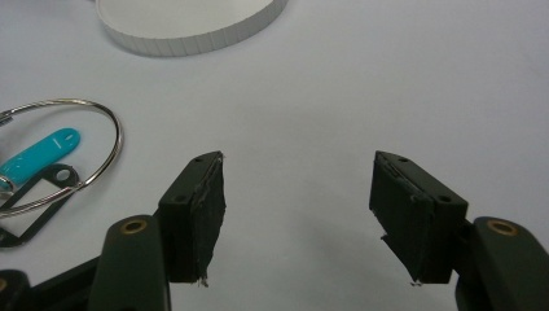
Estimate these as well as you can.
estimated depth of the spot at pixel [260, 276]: 12.9 cm
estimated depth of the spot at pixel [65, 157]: 17.1 cm
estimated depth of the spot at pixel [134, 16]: 22.8 cm
